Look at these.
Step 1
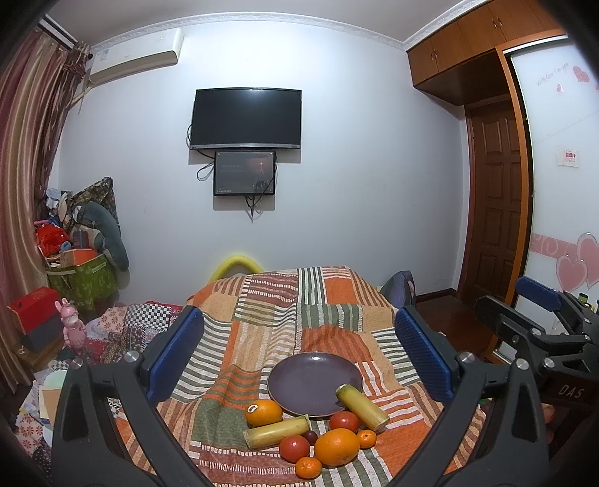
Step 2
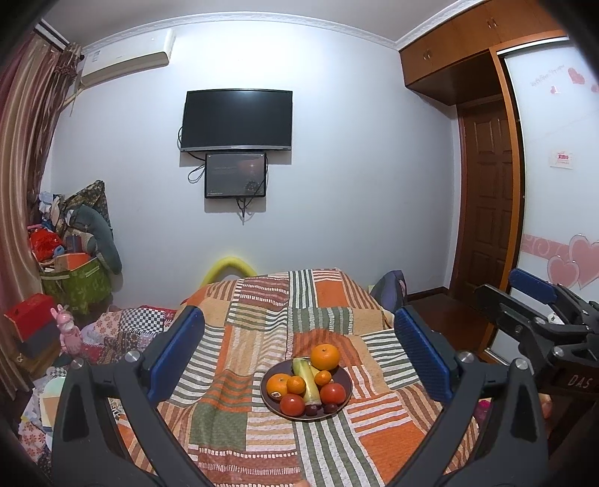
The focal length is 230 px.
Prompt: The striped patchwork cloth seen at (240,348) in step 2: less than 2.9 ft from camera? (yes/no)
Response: Yes.

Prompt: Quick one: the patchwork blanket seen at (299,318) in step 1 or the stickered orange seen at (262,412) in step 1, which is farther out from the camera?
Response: Between the stickered orange seen at (262,412) in step 1 and the patchwork blanket seen at (299,318) in step 1, the more distant from the lens is the patchwork blanket.

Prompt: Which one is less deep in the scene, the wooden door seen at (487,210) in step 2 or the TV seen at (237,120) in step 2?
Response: Of the wooden door seen at (487,210) in step 2 and the TV seen at (237,120) in step 2, the shallower in depth is the TV.

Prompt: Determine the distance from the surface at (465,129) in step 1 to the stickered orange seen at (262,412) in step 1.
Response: The estimated distance from the stickered orange seen at (262,412) in step 1 to the surface at (465,129) in step 1 is 8.7 ft.

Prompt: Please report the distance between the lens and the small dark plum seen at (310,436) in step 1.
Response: In camera coordinates, the small dark plum seen at (310,436) in step 1 has a depth of 0.9 ft.

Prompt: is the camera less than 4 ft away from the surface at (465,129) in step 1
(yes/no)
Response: No.

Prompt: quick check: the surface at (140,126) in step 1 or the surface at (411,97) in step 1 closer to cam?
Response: Between the surface at (140,126) in step 1 and the surface at (411,97) in step 1, the one closer to the camera is the surface at (140,126) in step 1.

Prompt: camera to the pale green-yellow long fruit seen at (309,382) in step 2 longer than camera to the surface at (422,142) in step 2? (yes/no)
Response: No.

